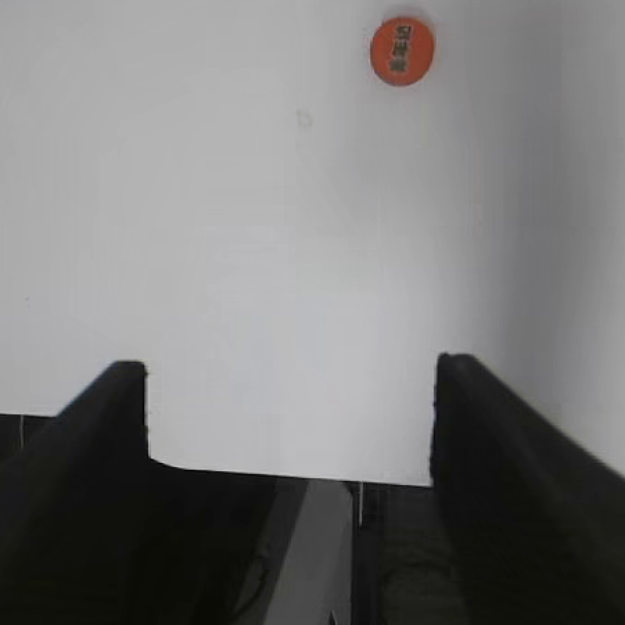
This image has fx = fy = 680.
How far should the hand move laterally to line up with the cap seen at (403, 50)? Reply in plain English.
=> To line the gripper up with the cap seen at (403, 50), it needs to move 5.6 cm right.
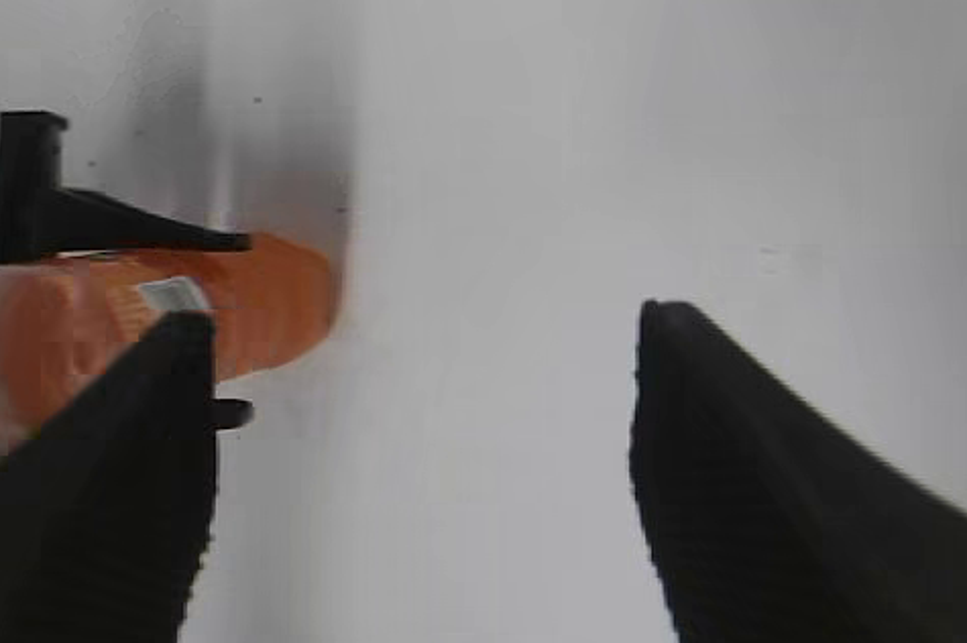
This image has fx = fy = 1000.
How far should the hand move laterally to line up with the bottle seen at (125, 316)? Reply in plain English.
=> To line the gripper up with the bottle seen at (125, 316), it needs to move 8.5 cm left.
